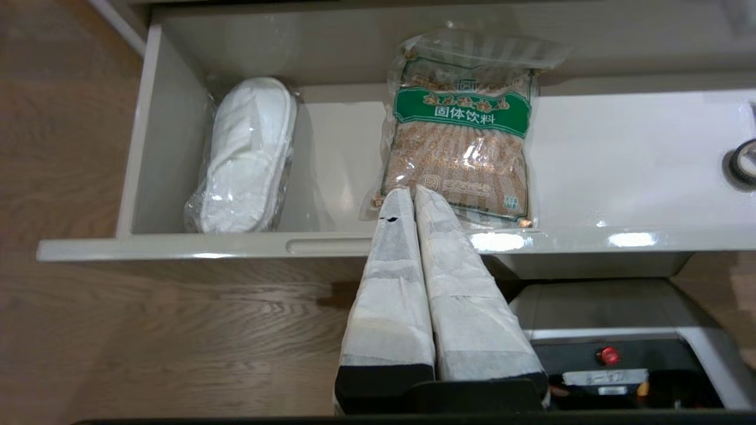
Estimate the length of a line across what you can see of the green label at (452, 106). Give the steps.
Actual size ~ 18.9 cm
Edges: (395, 99), (528, 116)
Apparent size = sqrt((528 - 395)**2 + (116 - 99)**2) = 134 px
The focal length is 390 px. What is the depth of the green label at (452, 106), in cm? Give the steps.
Depth = focal length * actual size / apparent size = 390 * 18.9 / 134 = 55.0 cm
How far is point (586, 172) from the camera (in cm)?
55.3
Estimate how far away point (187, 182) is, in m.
0.510
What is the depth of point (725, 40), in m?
0.505
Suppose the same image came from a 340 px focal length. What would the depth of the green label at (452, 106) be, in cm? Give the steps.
Depth = focal length * actual size / apparent size = 340 * 18.9 / 134 = 48.0 cm
